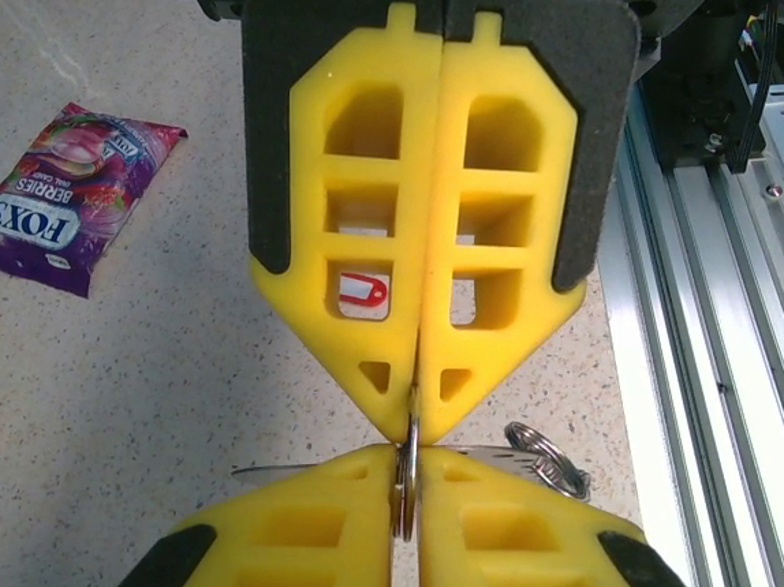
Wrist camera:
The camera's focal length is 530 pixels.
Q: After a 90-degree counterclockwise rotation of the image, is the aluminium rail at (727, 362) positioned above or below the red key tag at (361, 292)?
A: above
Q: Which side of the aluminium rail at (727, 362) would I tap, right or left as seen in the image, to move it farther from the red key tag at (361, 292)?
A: left
